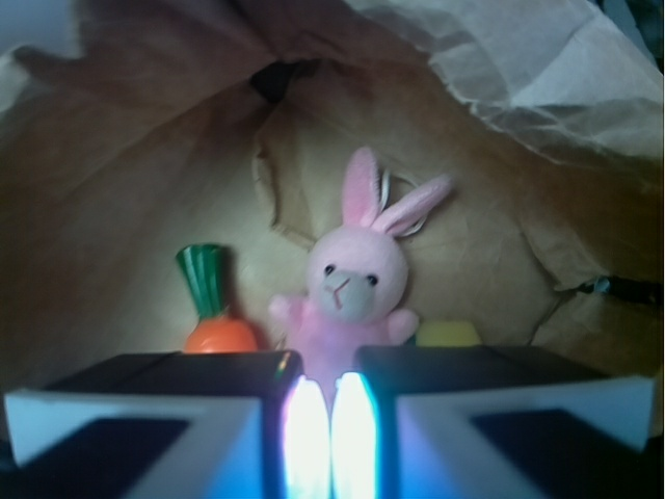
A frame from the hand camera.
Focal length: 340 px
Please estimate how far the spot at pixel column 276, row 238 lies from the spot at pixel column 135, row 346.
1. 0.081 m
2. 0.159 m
1. 0.081 m
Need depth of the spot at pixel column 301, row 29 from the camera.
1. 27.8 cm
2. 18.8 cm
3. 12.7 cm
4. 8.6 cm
4. 8.6 cm
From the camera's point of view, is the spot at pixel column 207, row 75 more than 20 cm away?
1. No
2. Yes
1. No
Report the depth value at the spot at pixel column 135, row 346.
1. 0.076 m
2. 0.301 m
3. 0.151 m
3. 0.151 m
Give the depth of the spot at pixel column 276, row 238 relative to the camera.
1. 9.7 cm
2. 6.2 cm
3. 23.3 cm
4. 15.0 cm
4. 15.0 cm
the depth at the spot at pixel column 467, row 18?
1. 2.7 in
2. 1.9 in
2. 1.9 in
